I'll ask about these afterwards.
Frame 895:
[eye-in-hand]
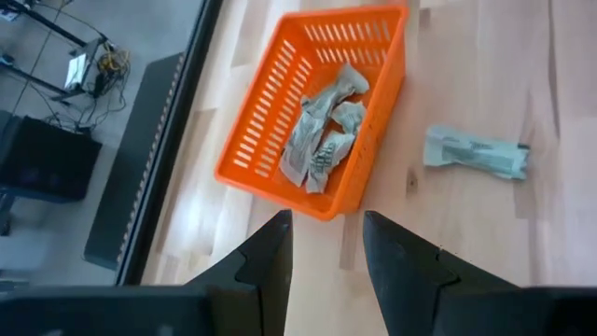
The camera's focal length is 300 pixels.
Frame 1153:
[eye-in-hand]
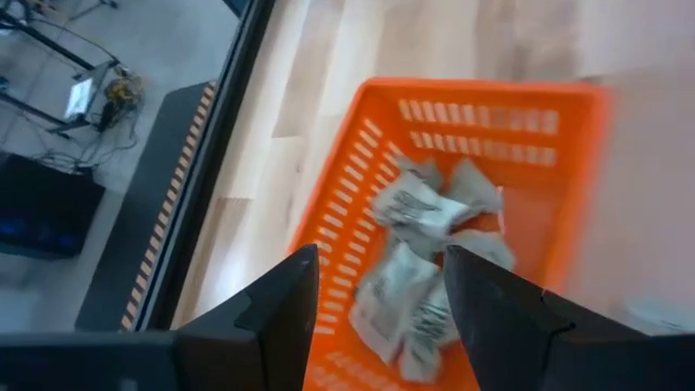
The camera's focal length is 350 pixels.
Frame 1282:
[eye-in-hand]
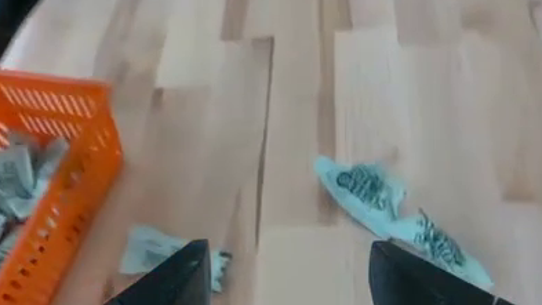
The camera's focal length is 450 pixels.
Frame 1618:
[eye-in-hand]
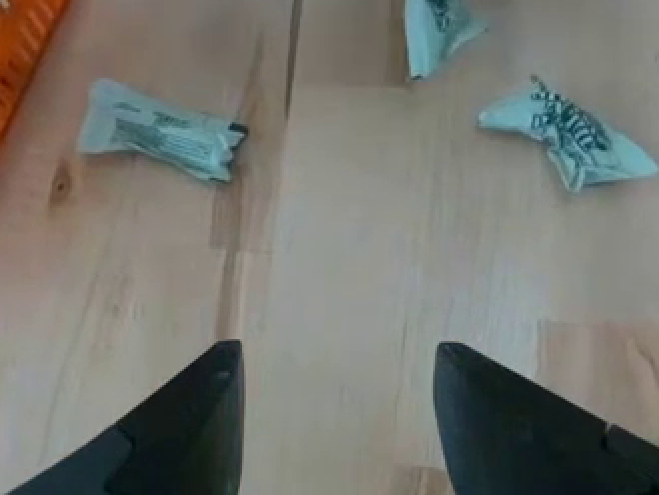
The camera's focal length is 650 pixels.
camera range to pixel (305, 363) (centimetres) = 21.0
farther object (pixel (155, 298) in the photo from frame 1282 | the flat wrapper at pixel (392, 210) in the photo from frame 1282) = flat wrapper at pixel (392, 210) in the photo from frame 1282
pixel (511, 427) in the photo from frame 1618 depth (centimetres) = 7.9
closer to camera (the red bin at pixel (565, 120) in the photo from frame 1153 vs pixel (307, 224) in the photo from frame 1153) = red bin at pixel (565, 120) in the photo from frame 1153
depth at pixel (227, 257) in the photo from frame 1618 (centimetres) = 22.3
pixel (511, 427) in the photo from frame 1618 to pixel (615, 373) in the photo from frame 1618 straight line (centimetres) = 13.9
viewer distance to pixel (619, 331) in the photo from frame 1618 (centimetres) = 20.4
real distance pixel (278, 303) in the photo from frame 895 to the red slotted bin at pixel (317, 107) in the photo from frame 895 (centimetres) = 19.6
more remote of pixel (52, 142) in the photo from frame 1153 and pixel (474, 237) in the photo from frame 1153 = pixel (52, 142) in the photo from frame 1153
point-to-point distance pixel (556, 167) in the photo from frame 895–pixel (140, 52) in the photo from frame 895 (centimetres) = 286.7
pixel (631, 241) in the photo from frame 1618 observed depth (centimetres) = 21.1
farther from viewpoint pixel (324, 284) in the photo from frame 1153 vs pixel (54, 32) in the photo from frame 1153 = pixel (54, 32) in the photo from frame 1153
